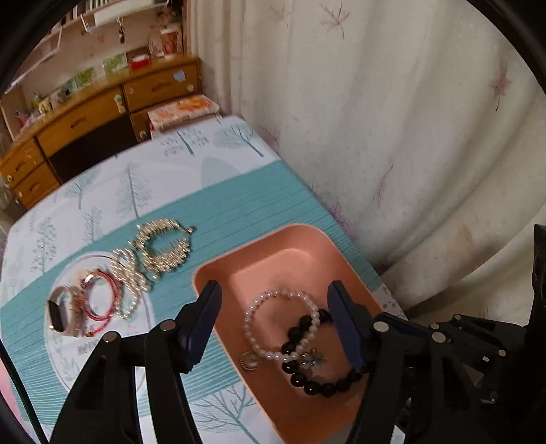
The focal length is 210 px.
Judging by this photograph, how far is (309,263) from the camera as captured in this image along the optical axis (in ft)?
0.74

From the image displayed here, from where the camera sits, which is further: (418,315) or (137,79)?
(137,79)

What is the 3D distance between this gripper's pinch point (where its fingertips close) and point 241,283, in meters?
0.08

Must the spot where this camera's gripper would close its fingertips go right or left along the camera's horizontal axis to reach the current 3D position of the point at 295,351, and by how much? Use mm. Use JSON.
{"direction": "right", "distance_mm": 20}

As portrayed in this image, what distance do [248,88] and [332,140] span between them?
292 mm

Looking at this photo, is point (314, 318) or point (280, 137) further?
point (280, 137)

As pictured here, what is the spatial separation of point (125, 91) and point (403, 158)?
0.97 m

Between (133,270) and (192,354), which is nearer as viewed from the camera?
(192,354)

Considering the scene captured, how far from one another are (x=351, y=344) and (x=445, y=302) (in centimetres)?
24.4

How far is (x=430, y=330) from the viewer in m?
0.09

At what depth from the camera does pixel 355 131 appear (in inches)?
11.02

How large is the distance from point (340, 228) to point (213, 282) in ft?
0.62

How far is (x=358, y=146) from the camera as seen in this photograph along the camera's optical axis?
0.30 meters

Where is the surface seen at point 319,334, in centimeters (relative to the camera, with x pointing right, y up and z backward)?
(4.5, -9.8, -18.1)

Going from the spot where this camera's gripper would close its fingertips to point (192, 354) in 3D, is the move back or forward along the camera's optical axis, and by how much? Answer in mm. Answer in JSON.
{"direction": "back", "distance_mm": 62}

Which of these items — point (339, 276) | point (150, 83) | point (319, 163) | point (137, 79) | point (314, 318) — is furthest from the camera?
point (150, 83)

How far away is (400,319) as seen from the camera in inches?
4.71

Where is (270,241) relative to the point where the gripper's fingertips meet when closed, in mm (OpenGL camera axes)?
(-1, 26, -68)

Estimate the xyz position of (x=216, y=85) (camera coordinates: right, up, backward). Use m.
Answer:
(-0.217, 0.577, -0.660)

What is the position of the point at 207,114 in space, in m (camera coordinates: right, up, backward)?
(-0.226, 0.411, -0.632)

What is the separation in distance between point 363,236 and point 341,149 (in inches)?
5.92

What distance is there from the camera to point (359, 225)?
0.33 metres

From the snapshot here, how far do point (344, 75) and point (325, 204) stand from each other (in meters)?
0.27

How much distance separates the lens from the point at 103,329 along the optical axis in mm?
158

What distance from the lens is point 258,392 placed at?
4.85 inches

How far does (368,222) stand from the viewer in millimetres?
294

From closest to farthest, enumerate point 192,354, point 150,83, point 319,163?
point 192,354 < point 319,163 < point 150,83
